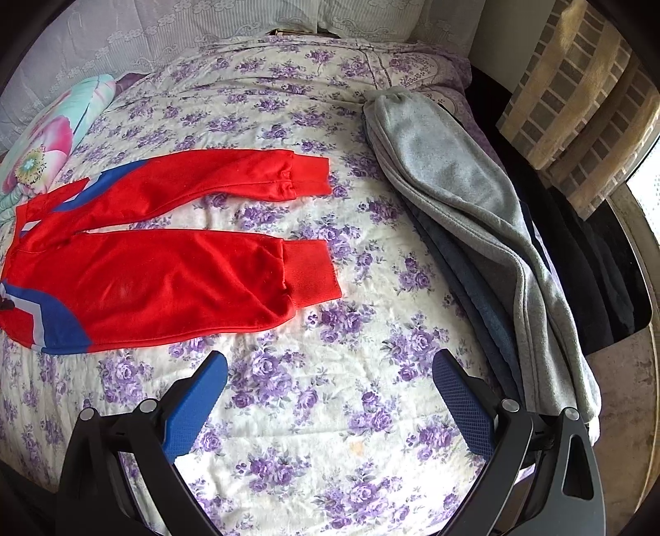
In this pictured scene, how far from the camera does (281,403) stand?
8.17 inches

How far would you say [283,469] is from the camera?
0.586ft

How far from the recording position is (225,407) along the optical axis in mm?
197

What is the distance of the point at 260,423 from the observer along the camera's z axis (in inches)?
7.73

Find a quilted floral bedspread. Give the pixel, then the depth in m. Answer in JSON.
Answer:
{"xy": [331, 411], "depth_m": 0.210}

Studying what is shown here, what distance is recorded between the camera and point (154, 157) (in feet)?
1.035

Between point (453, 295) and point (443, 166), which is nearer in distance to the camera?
point (453, 295)

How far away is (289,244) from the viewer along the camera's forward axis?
0.268 metres

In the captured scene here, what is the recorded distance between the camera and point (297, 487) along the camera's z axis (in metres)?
0.170

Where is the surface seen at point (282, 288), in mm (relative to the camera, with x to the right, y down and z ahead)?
(-48, 7, 246)

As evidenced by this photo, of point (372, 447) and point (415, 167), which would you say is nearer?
point (372, 447)

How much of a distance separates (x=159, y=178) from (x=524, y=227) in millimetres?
520

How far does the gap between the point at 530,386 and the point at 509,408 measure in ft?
0.684

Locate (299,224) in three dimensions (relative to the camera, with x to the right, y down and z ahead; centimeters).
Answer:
(-3.8, -6.7, 29.5)

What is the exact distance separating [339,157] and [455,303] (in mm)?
265

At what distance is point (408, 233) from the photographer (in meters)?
0.313

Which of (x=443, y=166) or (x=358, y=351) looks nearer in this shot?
(x=358, y=351)

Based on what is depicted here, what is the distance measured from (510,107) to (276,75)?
48.8cm
